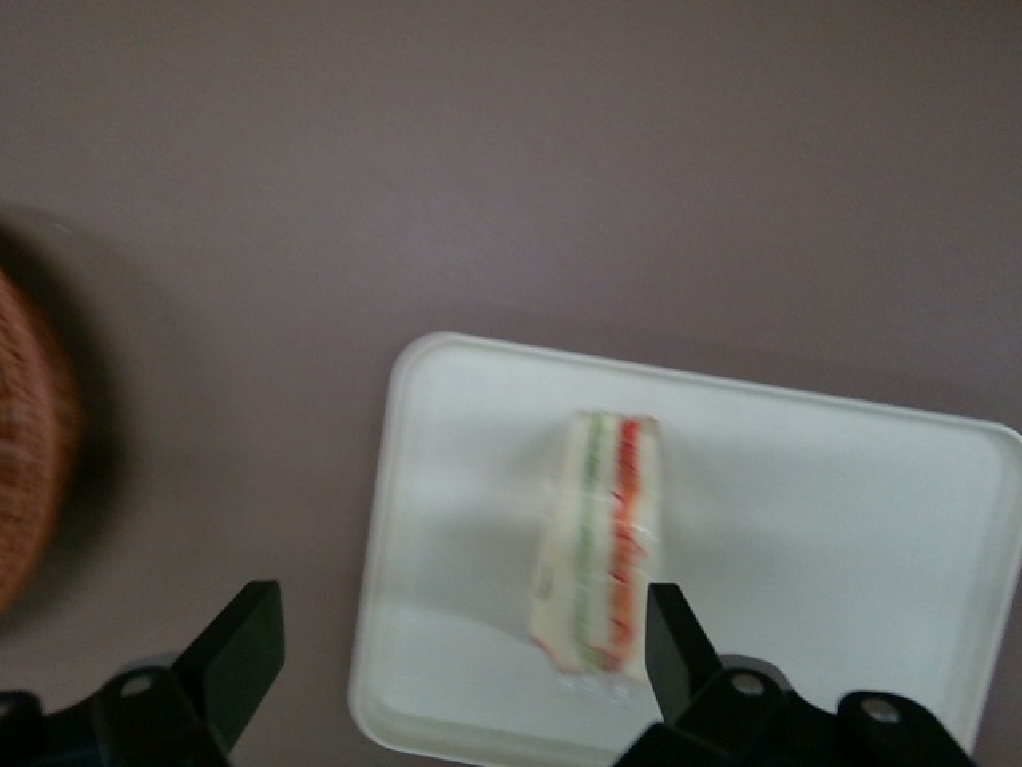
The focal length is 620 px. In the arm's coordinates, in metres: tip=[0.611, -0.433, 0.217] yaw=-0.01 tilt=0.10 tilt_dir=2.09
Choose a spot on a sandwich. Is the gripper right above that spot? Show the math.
Sandwich: at (604, 544)
Going straight down, the gripper lands at: (512, 451)
Error right in the picture ~ 0.050 m
Error up in the picture ~ -0.037 m
Picture right, in the arm's axes = (cos(yaw), sin(yaw)) = (cos(-0.01), sin(-0.01)) = (1.000, -0.010)
Picture up, in the arm's axes = (-sin(yaw), cos(yaw)) = (0.010, 1.000)
Move = error right * picture right + error up * picture up = 0.050 * (1.000, -0.010) + (-0.037) * (0.010, 1.000) = (0.050, -0.037) m
Target = tip + move = (0.611, -0.433) + (0.050, -0.037) = (0.661, -0.470) m
Distance to move = sqrt(0.050**2 + (-0.037)**2) = 0.062 m
Lined up (within 0.02 m)? 0.062 >= 0.02, so no
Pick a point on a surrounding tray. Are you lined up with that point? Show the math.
Surrounding tray: at (829, 478)
Going straight down, the gripper lands at: (512, 451)
Error right in the picture ~ 0.188 m
Error up in the picture ~ -0.017 m
Picture right, in the arm's axes = (cos(yaw), sin(yaw)) = (cos(-0.01), sin(-0.01)) = (1.000, -0.010)
Picture up, in the arm's axes = (-sin(yaw), cos(yaw)) = (0.010, 1.000)
Move = error right * picture right + error up * picture up = 0.188 * (1.000, -0.010) + (-0.017) * (0.010, 1.000) = (0.188, -0.019) m
Target = tip + move = (0.611, -0.433) + (0.188, -0.019) = (0.799, -0.452) m
Distance to move = sqrt(0.188**2 + (-0.019)**2) = 0.189 m
Lined up (within 0.02 m)? 0.189 >= 0.02, so no
